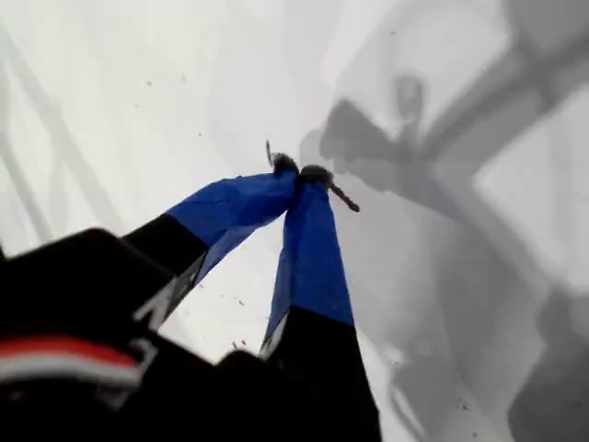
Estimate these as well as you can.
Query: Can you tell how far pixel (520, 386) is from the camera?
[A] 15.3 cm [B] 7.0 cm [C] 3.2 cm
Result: A
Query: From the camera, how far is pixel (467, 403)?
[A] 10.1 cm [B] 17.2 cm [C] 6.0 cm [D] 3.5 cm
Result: B
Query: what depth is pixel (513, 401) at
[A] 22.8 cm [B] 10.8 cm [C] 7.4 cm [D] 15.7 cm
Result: D
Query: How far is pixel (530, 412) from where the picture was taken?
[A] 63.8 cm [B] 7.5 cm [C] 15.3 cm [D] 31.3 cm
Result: C
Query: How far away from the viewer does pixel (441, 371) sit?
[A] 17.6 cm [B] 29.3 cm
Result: A
